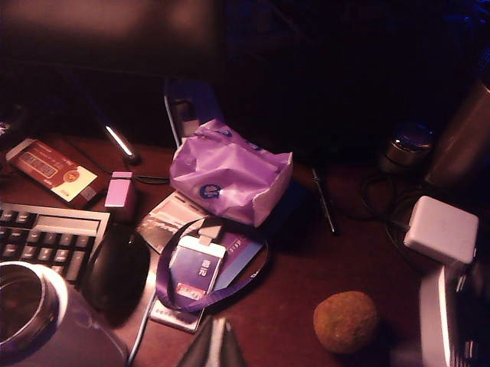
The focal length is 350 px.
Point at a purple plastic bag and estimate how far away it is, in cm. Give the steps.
Position in the image: (235, 179)
Edge pixels: (178, 150), (280, 196)
Size in the image = sqrt((280 - 178)**2 + (196 - 150)**2) = 112 px
Real size ~ 14.2 cm
Distance from the camera = focal length * real size / size in the image = 350 * 14.2 / 112 = 44.4 cm
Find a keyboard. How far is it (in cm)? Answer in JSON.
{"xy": [58, 238], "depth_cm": 41.6}
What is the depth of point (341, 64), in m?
0.693
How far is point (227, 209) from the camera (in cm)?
43.0
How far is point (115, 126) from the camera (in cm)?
54.9
